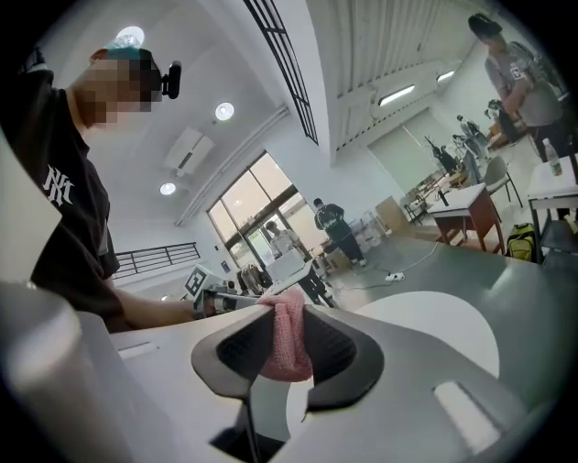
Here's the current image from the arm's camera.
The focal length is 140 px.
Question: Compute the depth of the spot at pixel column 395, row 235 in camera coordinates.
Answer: around 2.82 metres

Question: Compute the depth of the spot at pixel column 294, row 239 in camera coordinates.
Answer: around 2.52 metres

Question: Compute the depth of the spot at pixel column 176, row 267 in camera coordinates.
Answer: around 3.80 metres

